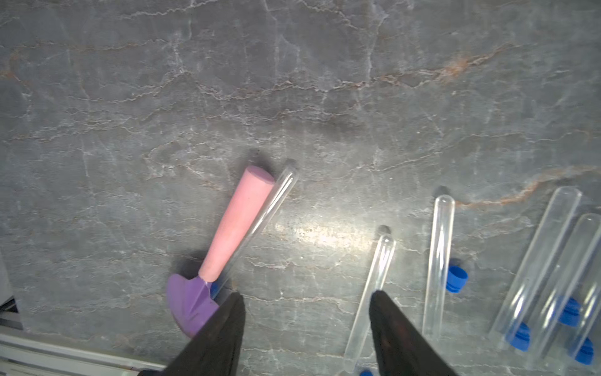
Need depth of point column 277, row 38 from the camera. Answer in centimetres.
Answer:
15.4 cm
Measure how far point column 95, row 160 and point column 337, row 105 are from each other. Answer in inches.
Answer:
8.6 in
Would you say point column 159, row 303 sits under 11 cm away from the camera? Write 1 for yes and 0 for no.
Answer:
0
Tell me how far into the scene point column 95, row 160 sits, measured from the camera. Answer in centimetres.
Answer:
19.0 cm
